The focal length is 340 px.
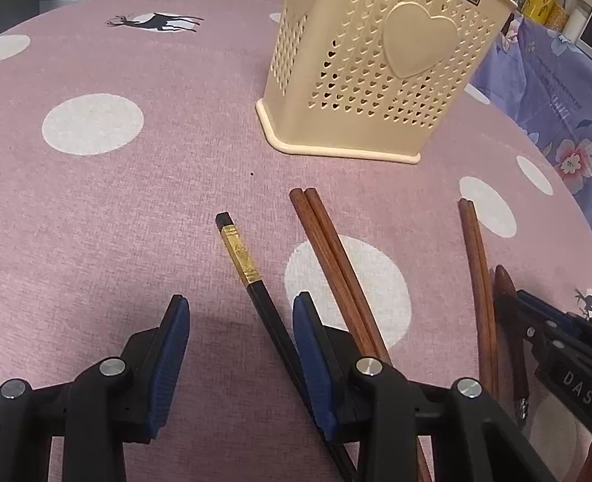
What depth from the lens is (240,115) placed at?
0.755 feet

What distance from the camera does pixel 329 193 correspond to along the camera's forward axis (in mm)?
208

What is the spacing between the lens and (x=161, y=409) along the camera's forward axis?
72 mm

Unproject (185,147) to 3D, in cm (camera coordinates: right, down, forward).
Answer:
(-6.6, -5.6, 19.3)

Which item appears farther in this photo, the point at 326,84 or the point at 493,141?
the point at 493,141

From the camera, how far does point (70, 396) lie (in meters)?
0.060

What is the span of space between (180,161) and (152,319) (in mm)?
97

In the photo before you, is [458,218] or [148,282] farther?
[458,218]

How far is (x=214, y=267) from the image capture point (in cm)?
15.4

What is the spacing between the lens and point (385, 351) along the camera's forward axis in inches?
5.97

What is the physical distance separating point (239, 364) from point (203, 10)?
413 mm

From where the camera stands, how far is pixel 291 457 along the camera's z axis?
0.379 ft

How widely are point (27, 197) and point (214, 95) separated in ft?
0.507

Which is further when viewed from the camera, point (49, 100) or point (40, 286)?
point (49, 100)

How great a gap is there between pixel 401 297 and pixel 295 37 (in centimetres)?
15.6

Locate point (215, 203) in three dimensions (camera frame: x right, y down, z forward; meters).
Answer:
(-0.042, -0.020, 0.176)

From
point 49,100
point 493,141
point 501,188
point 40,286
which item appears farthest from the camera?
point 493,141

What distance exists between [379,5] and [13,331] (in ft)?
0.754

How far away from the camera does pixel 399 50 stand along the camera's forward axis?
169 mm

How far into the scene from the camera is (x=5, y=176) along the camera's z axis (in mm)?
138

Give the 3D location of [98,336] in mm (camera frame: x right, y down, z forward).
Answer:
(-77, 40, 117)

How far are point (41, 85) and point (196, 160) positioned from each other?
0.151 meters

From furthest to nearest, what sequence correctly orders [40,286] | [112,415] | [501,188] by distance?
1. [501,188]
2. [40,286]
3. [112,415]
